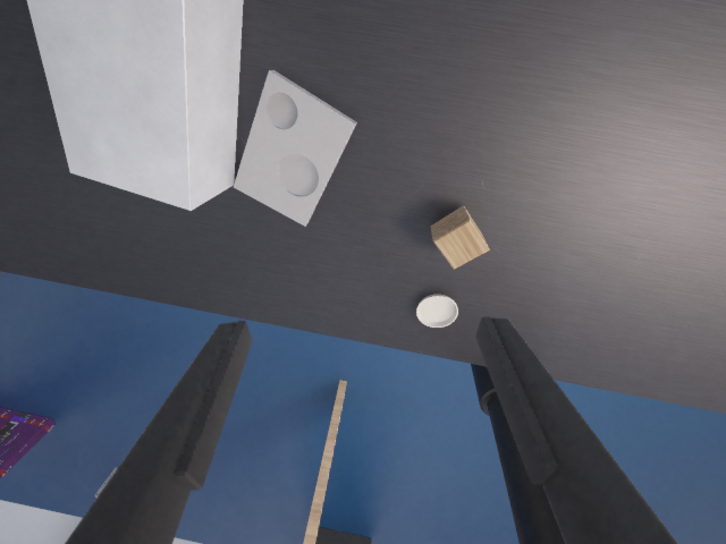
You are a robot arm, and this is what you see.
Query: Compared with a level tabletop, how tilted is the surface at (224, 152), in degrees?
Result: 90°
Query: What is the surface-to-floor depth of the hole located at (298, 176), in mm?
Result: 5 millimetres
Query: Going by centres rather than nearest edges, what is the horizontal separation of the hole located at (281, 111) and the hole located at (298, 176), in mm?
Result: 65 millimetres
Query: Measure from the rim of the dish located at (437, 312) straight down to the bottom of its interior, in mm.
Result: 8 millimetres
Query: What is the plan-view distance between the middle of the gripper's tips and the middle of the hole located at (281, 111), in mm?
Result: 121 millimetres
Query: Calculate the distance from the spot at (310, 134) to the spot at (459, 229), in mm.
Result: 184 millimetres
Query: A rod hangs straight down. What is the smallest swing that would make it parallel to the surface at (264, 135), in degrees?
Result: 90°
